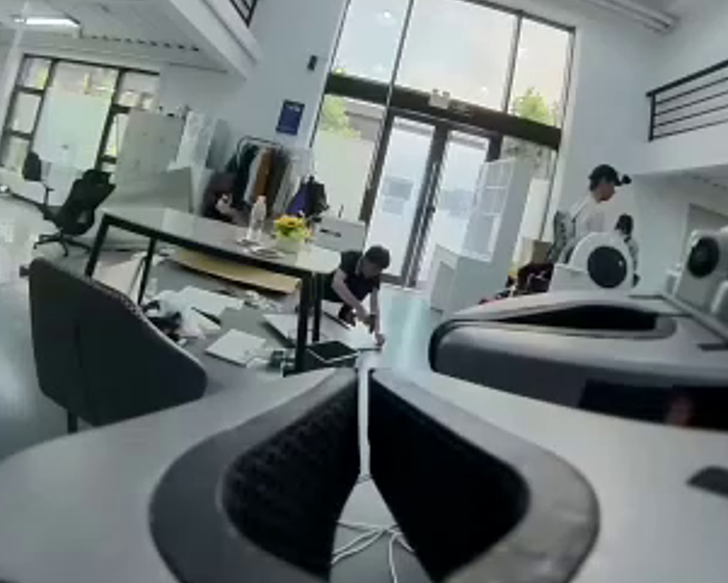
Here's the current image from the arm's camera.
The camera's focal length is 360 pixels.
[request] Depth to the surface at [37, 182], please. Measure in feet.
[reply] 15.7 ft.
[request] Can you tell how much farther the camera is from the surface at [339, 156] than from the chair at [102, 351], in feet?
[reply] 13.9 ft.
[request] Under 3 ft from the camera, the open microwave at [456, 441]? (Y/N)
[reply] The camera can't see the open microwave from here.
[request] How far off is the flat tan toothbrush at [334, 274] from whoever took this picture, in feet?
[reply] I can't answer that: there isn't a flat tan toothbrush in the photo.
